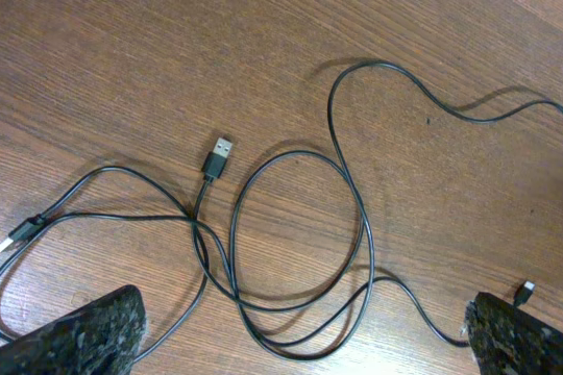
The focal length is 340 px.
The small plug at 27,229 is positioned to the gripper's left.
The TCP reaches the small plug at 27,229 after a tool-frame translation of 20.1 cm left, 5.7 cm down and 12.7 cm forward.
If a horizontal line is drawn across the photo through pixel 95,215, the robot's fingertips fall below it.
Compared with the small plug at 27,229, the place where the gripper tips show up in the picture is lower.
